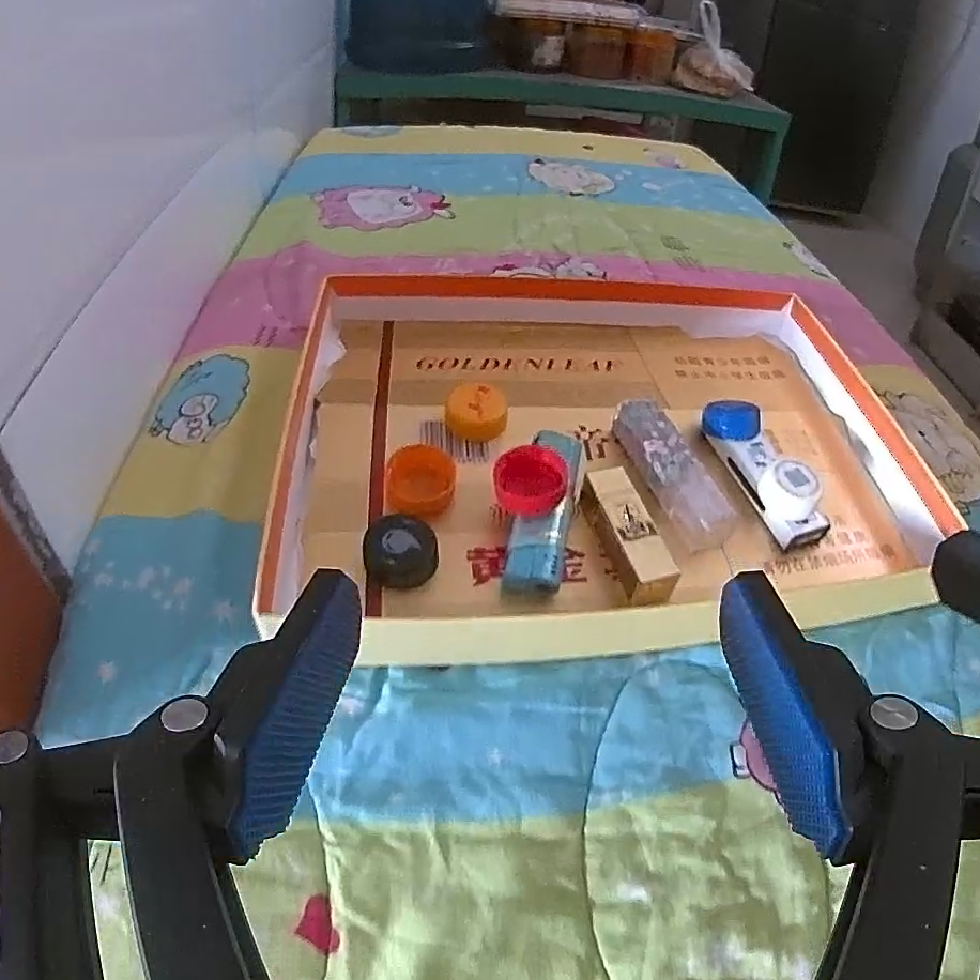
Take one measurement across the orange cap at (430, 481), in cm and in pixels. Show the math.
True size ≈ 3.0 cm
Edges: (385, 481), (456, 481)
Size in the image = 456 - 385 = 71 px
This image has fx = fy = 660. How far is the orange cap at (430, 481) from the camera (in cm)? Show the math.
Distance from the camera = focal length * true size / size in the image = 660 * 3.0 / 71 = 27.9 cm
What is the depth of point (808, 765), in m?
0.073
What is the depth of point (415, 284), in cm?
37.4
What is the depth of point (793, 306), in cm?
41.6
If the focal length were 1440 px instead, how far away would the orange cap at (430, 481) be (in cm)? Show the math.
Distance from the camera = focal length * true size / size in the image = 1440 * 3.0 / 71 = 60.8 cm
